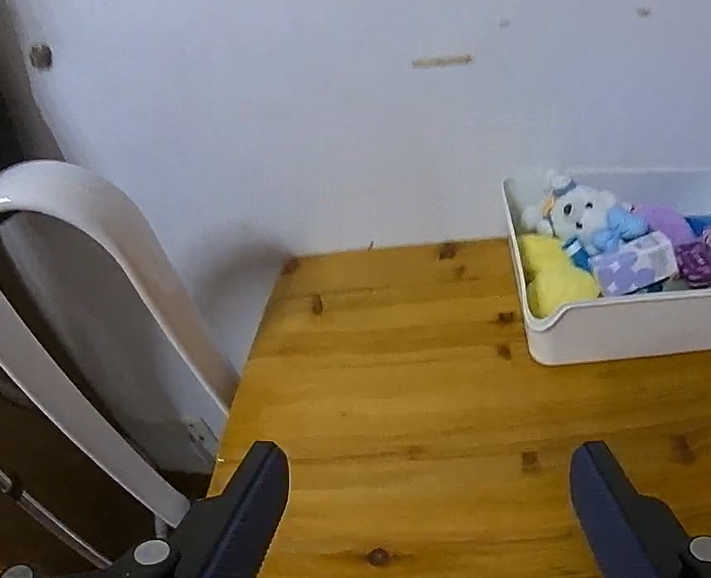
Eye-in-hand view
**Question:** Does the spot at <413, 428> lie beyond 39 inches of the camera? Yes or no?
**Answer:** No

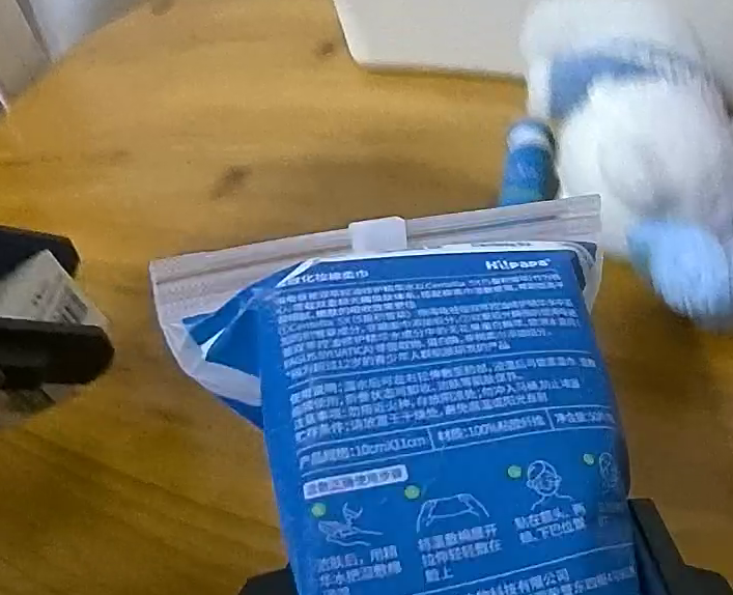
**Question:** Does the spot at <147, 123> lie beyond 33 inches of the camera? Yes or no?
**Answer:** No

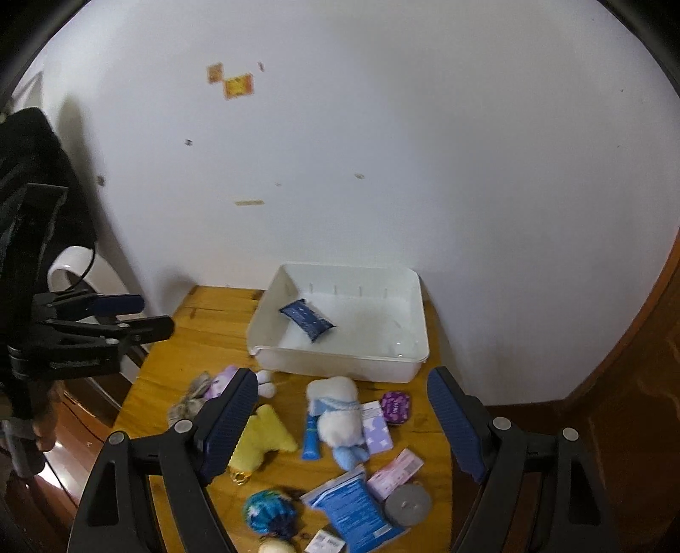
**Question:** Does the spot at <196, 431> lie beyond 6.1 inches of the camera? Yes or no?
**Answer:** No

